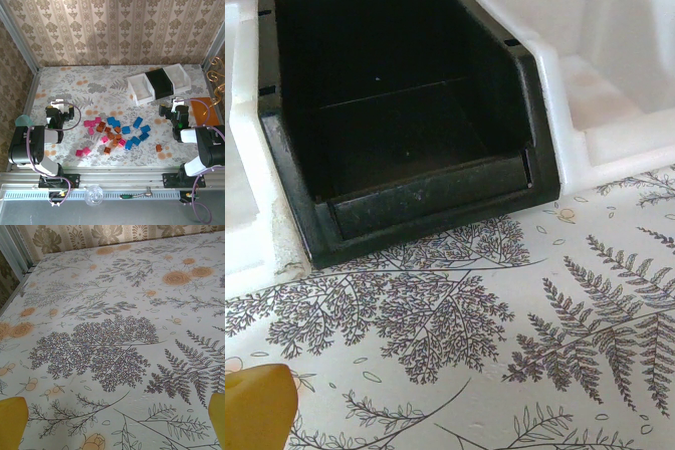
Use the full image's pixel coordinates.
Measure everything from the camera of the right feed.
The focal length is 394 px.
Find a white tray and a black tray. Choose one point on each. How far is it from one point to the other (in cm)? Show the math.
White tray: at (643, 83), depth ≈ 28.2 cm
Black tray: at (392, 112), depth ≈ 28.8 cm
Gap in the image plane ≈ 18.4 cm
Depth gap = 28.8 − 28.2 = 0.6 cm
Distance = √(gap in the image plane² + depth gap²) = √(18.4² + 0.6²) = 18.4 cm
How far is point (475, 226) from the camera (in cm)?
21.8
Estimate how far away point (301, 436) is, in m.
0.15
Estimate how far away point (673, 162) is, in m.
0.21
